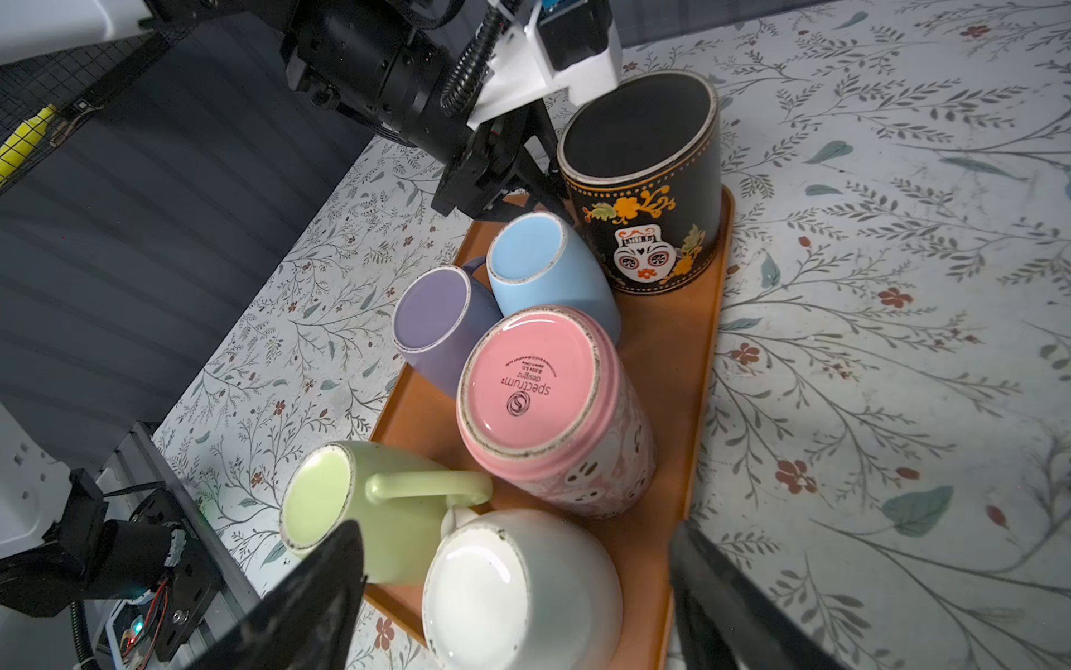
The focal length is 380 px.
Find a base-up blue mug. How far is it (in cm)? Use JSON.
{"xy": [544, 268], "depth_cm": 22.7}
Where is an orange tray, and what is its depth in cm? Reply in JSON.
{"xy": [667, 354], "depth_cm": 27.7}
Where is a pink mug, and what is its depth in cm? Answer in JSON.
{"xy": [552, 420], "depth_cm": 16.7}
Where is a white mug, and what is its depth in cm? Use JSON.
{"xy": [522, 587], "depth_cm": 15.0}
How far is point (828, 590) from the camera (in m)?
0.187
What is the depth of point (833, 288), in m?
0.253
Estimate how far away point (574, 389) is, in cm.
16.8
